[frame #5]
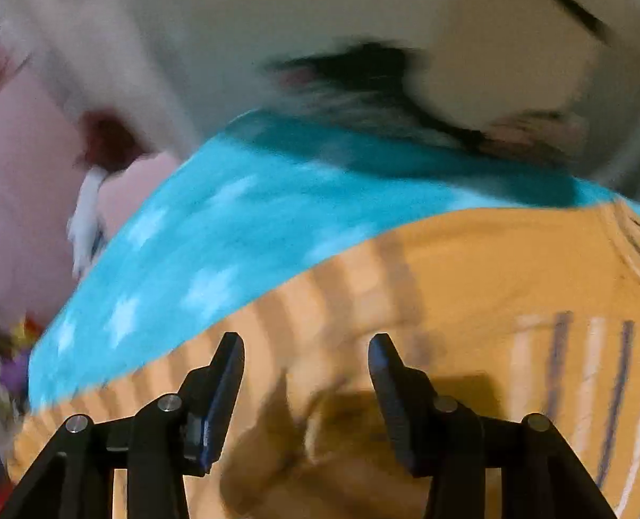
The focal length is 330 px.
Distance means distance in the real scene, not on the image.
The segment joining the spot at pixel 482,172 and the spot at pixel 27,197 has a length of 174 cm.
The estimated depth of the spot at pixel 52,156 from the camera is 111 cm.
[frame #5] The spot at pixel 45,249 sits 121 cm from the camera.
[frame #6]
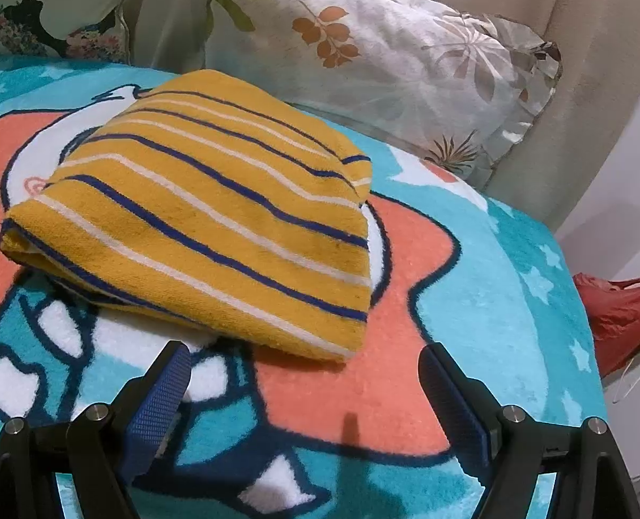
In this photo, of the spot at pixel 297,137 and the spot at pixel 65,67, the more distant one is the spot at pixel 65,67.
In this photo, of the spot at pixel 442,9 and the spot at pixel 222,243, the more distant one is the spot at pixel 442,9.
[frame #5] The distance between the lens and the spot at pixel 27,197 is 106 cm.
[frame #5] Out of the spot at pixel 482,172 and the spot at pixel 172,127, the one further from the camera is the spot at pixel 172,127.
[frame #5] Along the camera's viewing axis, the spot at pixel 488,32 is 12 cm out.
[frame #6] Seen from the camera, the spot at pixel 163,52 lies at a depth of 39 cm.
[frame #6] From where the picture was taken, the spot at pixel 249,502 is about 12 cm away.
